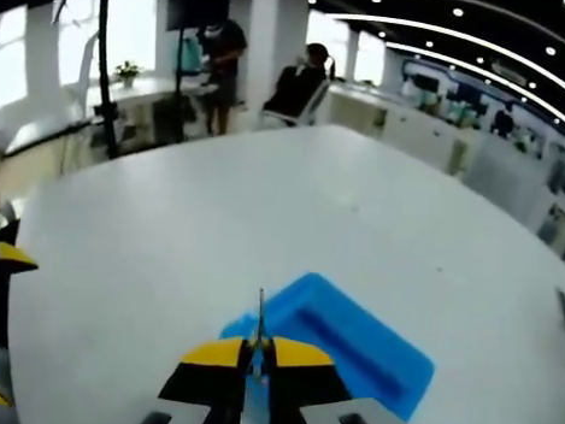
**Question:** If you measured straight from pixel <157, 139> to pixel <451, 101> with a ruler, what would you get? Roughly is fine. Say it as you would aloud.
**Answer:** seventeen feet

**Question:** If you measured straight from pixel <277, 318> to pixel <92, 147> with a ruler, what would you get? Roughly is fine. Say it as you would aloud.
**Answer:** six feet

**Question:** If you measured straight from pixel <146, 352> to pixel <430, 64> with a ruler, what would you get? Roughly is fine. Say it as you would aloud.
**Answer:** twenty feet

**Question:** which of pixel <157, 139> and pixel <146, 352> does the camera see from farther away
**Answer:** pixel <157, 139>

